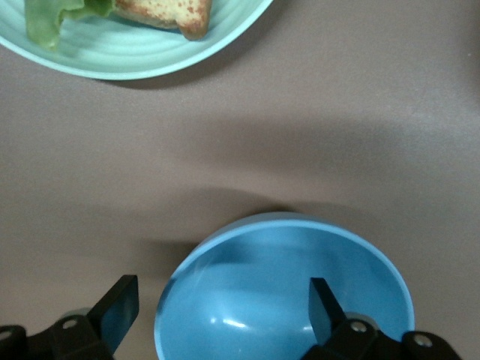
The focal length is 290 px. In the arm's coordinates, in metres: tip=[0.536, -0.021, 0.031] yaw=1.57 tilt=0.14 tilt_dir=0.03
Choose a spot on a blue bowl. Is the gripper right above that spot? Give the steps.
Blue bowl: at (234, 303)
Going straight down, the gripper lands at: (226, 266)
Gap right in the picture ~ 0.004 m
Gap up in the picture ~ -0.027 m
Picture right, in the arm's axes = (cos(yaw), sin(yaw)) = (cos(1.57), sin(1.57)) = (0.001, 1.000)
Picture up, in the arm's axes = (-sin(yaw), cos(yaw)) = (-1.000, 0.001)
Move = gap right * picture right + gap up * picture up = 0.004 * (0.001, 1.000) + (-0.027) * (-1.000, 0.001) = (0.027, 0.004) m
Target = tip + move = (0.536, -0.021) + (0.027, 0.004) = (0.563, -0.017) m
Distance to move = sqrt(0.027**2 + 0.004**2) = 0.027 m
Lined up (within 0.02 m)? 0.027 >= 0.02, so no
